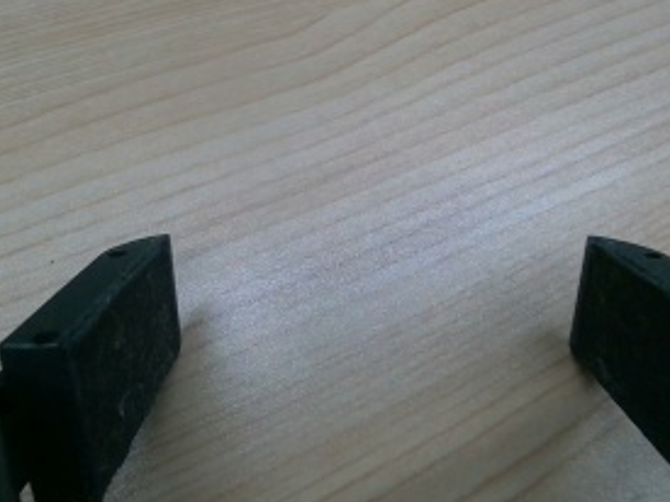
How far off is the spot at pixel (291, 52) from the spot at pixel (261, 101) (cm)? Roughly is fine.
2 cm
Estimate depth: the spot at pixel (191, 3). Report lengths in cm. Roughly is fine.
15 cm
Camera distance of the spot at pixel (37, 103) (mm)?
132 mm
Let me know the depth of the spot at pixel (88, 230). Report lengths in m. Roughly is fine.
0.12 m
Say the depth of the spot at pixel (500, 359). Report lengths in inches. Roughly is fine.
4 in
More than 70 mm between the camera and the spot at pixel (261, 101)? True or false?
true
